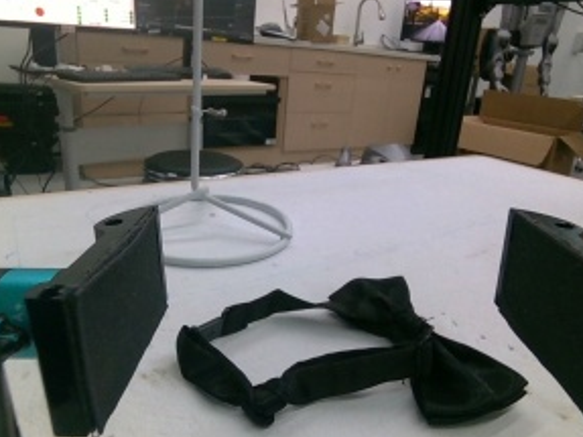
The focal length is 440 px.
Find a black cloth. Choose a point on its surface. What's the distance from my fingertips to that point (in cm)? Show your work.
Where the fingertips would meet: at (326, 240), depth ≈ 11.4 cm
Black cloth: at (466, 387), depth ≈ 18.2 cm
Forward = object depth − fingertip depth = 18.2 − 11.4 = 6.8 cm
Right of the fingertips ≈ 6.4 cm
Down from the fingertips ≈ 6.5 cm
Straight-line distance = √(forward² + right² + down²) = √(6.8² + 6.4² + 6.5²) = 11.4 cm
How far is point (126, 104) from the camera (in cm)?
238.8
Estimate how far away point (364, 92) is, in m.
3.531
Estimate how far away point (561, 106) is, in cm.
210.8
